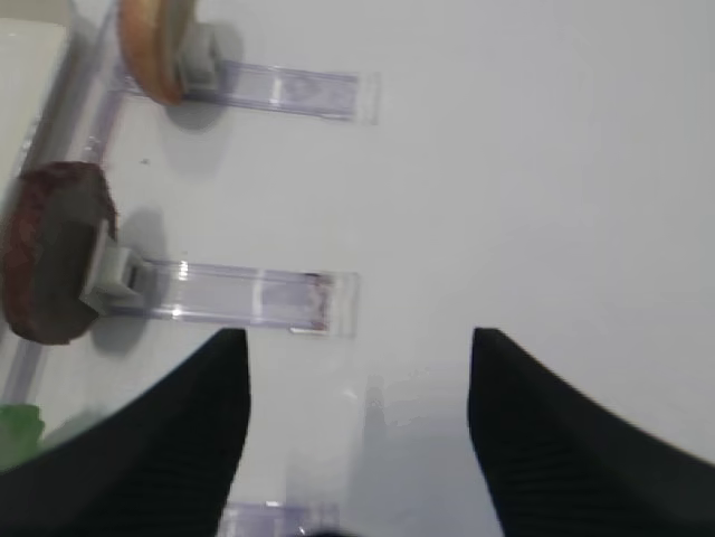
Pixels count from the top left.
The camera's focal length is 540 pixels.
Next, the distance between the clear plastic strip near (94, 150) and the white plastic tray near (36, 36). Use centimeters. approx. 10.0 cm
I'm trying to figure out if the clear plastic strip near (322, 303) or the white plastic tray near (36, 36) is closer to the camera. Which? the clear plastic strip
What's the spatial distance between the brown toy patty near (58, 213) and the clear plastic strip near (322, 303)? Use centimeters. approx. 14.2 cm
